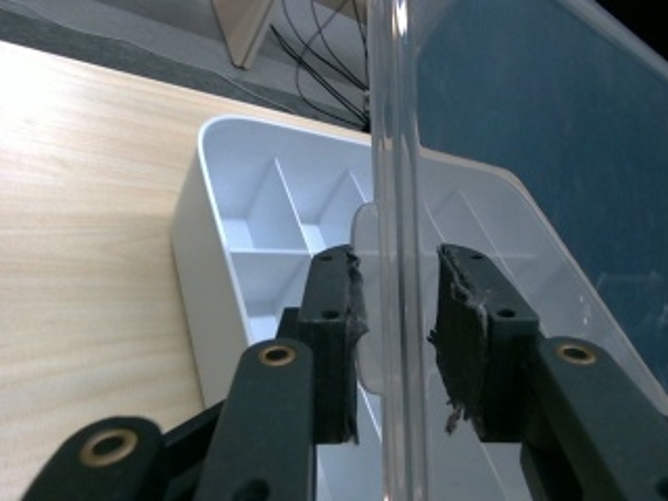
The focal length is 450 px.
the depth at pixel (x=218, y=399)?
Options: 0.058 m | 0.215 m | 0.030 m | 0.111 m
0.215 m
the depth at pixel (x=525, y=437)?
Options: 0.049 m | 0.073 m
0.073 m
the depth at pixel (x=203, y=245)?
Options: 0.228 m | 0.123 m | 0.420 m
0.228 m
